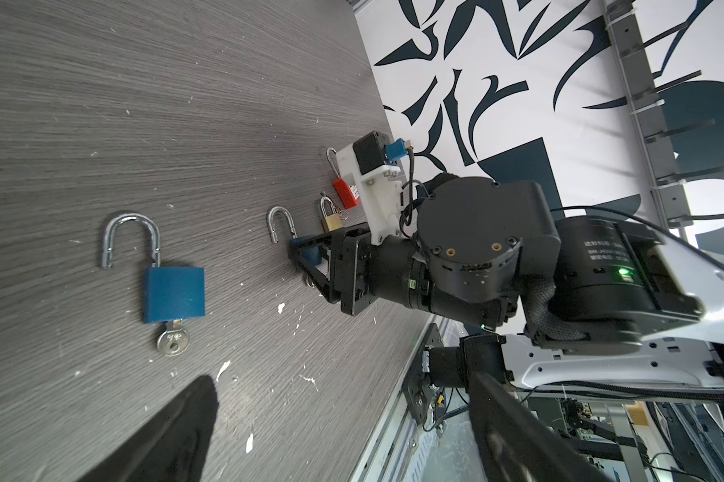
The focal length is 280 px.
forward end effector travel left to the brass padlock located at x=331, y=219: 11.2in
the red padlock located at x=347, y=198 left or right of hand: right
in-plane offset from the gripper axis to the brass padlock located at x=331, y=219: 0.3in to the left and 2.5in down
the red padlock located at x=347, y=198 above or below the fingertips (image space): above
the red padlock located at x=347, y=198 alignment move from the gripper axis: 0.7in to the right and 2.1in down
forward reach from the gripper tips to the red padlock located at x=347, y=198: 13.1in
